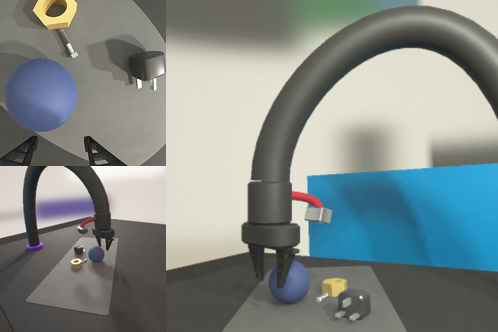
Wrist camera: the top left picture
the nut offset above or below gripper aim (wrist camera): Up: 0.116m.
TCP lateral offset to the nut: Left: 0.002m.
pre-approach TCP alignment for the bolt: Right: 0.008m and up: 0.092m.
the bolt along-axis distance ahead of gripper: 0.034m.
